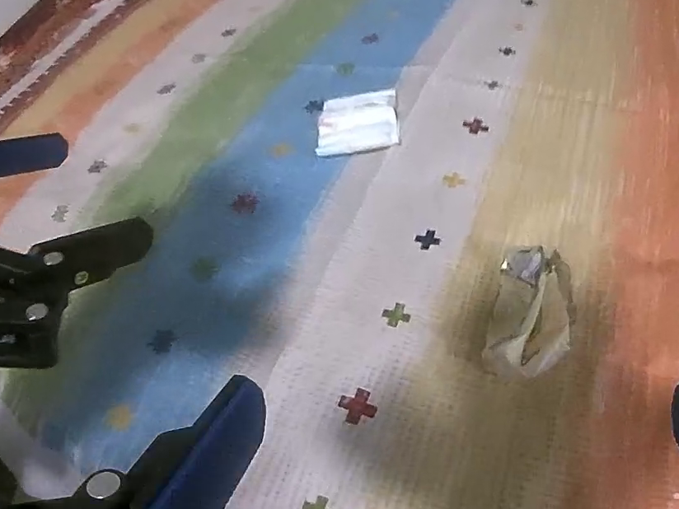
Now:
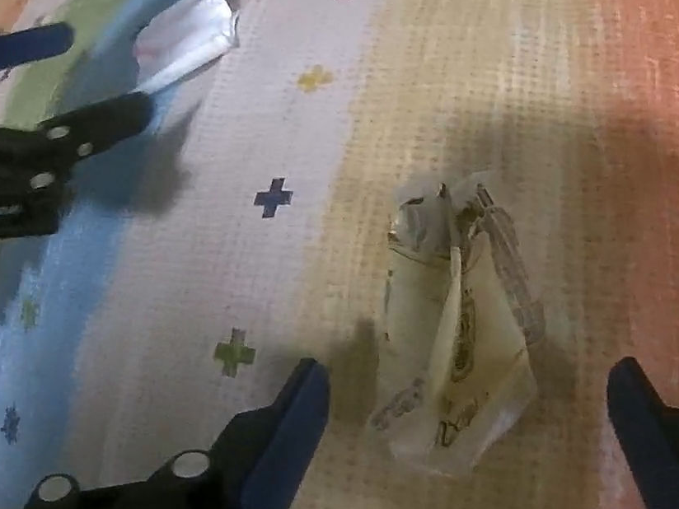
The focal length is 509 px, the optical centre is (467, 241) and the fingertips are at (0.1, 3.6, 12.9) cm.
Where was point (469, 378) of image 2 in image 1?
[539, 336]
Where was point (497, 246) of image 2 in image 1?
[561, 280]
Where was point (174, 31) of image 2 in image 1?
[352, 119]
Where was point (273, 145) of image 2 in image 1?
[427, 211]
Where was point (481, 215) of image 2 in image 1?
[555, 264]
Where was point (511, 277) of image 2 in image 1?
[567, 296]
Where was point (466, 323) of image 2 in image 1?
[541, 313]
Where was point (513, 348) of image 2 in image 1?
[562, 328]
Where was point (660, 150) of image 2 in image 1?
[642, 258]
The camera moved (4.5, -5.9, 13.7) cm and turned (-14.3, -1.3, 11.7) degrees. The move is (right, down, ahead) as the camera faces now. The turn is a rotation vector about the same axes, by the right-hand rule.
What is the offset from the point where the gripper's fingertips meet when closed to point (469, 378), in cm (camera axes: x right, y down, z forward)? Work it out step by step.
Match in image 1: (539, 336)
Lens distortion: small
Corrected for the turn = (539, 336) rotated by (14.3, 1.3, -11.7) degrees = (555, 191)
Shift in y = 191 - 378 = -187 px
Pixels from centre = 191 - 241 = -50 px
Depth = (focal length * move down - pixels from centre * move ahead) / shift = (509 * (-5.9) - (-50) * 13.7) / (-187) = (-3003.1 - (-685)) / (-187) = -2318.1 / (-187) = 12.4 cm
Right of the camera ~ 0.0 cm
Down from the camera ~ 3.5 cm
From the fingertips = (right, down, depth) - fingertips = (0.0, 3.5, 12.4) - (0.1, 3.6, 12.9) = (-0.1, -0.1, -0.5) cm
If I closed now, would that point be between the fingertips? yes
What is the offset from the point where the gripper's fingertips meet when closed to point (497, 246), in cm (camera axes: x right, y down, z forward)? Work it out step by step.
Match in image 1: (561, 280)
Lens distortion: small
Corrected for the turn = (561, 280) rotated by (14.3, 1.3, -11.7) degrees = (568, 131)
Shift in y = 131 - 246 = -115 px
Pixels from centre = 131 - 241 = -110 px
Depth = (focal length * move down - pixels from centre * move ahead) / shift = (509 * (-5.9) - (-110) * 13.7) / (-115) = (-3003.1 - (-1507)) / (-115) = -1496.1 / (-115) = 13.0 cm
Right of the camera = (x - centre x) * depth / focal length = (497 - 467) * 13.0 / 509 = 0.8 cm
Down from the camera = (y - centre y) * depth / focal length = (246 - 241) * 13.0 / 509 = 0.1 cm
From the fingertips = (right, down, depth) - fingertips = (0.8, 0.1, 13.0) - (0.1, 3.6, 12.9) = (0.7, -3.5, 0.1) cm
If I closed now, would that point be between the fingertips? no
